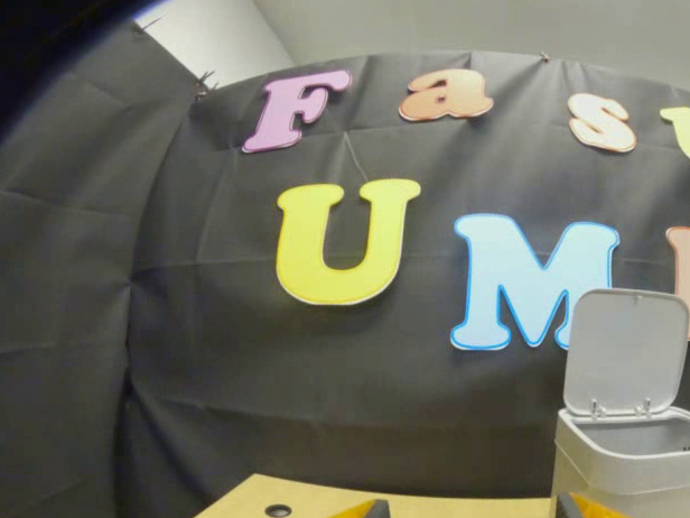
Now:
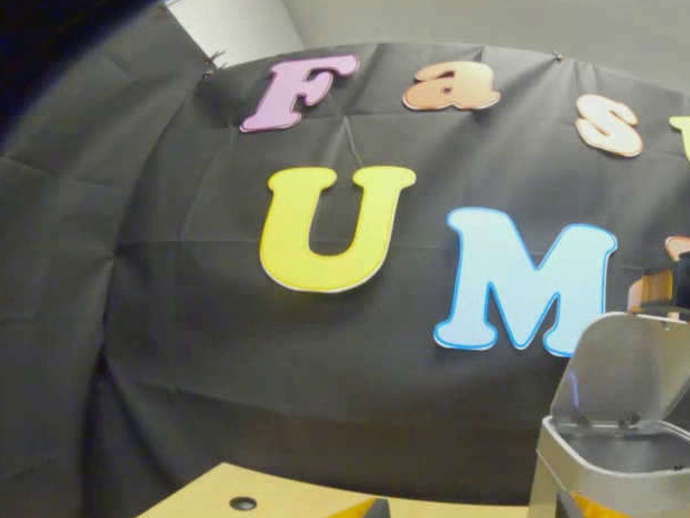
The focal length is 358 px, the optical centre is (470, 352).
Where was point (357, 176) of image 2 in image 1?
[364, 190]
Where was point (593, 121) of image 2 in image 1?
[585, 120]
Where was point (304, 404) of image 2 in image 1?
[331, 412]
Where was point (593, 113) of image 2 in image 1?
[585, 112]
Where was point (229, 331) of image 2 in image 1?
[252, 347]
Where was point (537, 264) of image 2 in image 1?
[543, 263]
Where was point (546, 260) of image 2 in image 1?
[552, 259]
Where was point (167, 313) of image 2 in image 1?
[189, 333]
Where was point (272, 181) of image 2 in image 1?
[281, 200]
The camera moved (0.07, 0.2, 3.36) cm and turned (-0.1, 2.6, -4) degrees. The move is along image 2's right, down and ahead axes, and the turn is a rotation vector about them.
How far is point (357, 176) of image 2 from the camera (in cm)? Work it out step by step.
Match in image 1: (364, 190)
Lens distortion: too large to triangulate
Estimated depth ≈ 71.0 cm
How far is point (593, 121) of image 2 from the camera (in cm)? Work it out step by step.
Match in image 1: (585, 120)
Lens distortion: too large to triangulate
Estimated depth ≈ 76.1 cm
